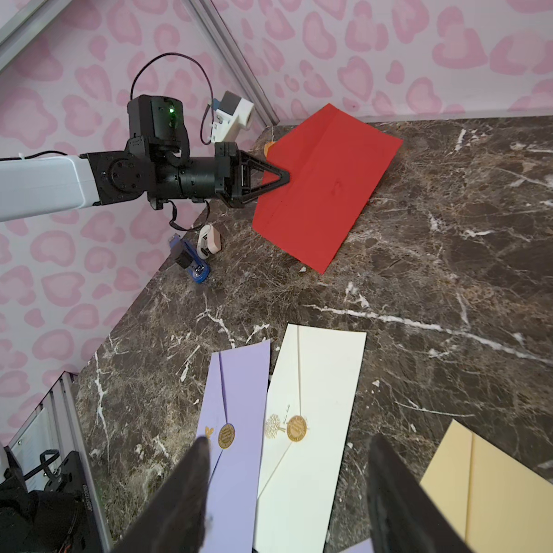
OK, so which way does the gold seal at pixel (226, 434) need to be slid to line up with the gripper, left or right in this view?
Answer:
right
As seen from the wrist camera, should the lilac envelope at pixel (235, 392) be pushed left or right so that it lines up with the gripper?
Answer:
right
In the direction the gripper is pointing, would moving 400 mm take the fingertips beyond the lilac envelope at pixel (235, 392)? Reply YES or NO.
Answer:
YES
